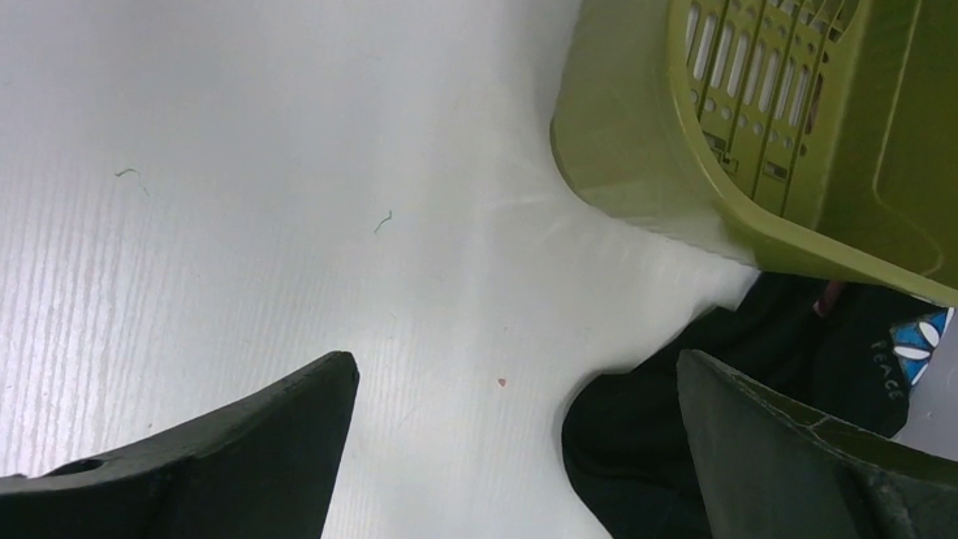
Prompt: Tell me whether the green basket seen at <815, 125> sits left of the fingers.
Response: no

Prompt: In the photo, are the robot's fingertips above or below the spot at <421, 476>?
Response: above

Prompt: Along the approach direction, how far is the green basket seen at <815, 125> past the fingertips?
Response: 30.6 cm

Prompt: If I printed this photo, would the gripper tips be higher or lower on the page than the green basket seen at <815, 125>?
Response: lower

